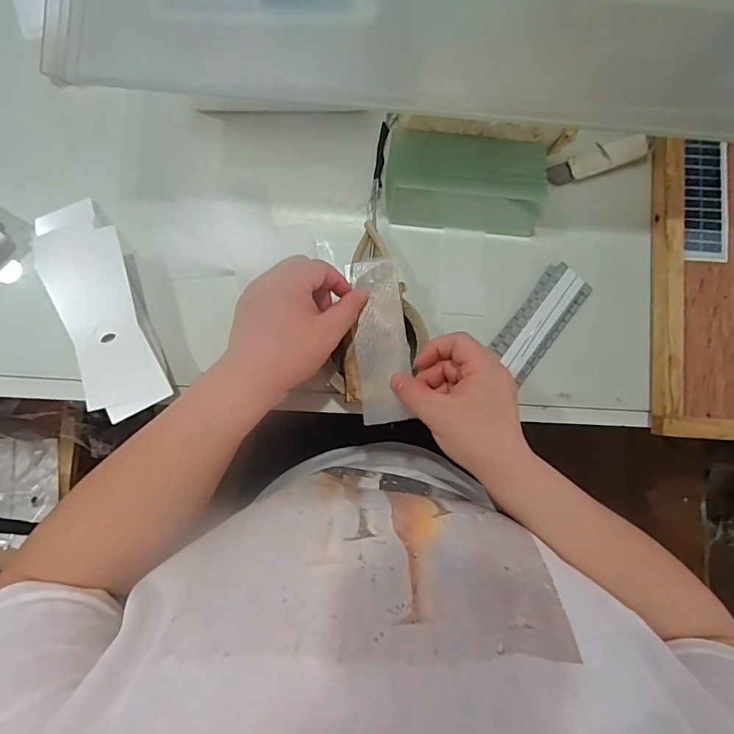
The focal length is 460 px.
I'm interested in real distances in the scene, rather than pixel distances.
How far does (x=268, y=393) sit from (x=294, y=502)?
3.09 inches

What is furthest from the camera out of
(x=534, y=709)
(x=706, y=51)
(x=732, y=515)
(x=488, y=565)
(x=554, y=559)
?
(x=732, y=515)

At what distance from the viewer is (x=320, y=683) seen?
0.213 meters

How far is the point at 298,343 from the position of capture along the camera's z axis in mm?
334

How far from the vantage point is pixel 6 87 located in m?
0.422

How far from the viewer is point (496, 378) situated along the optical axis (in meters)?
0.326

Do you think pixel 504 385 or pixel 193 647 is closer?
pixel 193 647

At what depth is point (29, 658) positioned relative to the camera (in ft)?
0.768

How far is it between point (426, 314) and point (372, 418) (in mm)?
120

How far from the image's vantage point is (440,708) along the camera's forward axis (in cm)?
21.0

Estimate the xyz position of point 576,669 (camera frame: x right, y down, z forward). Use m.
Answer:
(0.102, 0.148, 0.224)

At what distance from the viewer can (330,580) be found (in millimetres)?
259

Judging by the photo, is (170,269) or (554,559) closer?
(554,559)

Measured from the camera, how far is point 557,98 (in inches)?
15.28

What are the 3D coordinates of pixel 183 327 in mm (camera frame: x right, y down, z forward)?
(-165, -35, 413)

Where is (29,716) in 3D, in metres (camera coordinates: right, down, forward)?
(-0.148, 0.153, 0.201)

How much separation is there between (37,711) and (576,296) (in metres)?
0.473

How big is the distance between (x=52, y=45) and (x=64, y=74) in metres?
0.016

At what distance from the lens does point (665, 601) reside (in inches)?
13.00

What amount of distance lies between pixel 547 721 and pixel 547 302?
13.12 inches

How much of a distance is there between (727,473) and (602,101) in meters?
1.063

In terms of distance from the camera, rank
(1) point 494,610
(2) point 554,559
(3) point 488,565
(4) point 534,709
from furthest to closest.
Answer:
(2) point 554,559 → (3) point 488,565 → (1) point 494,610 → (4) point 534,709

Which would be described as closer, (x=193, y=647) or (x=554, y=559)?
(x=193, y=647)
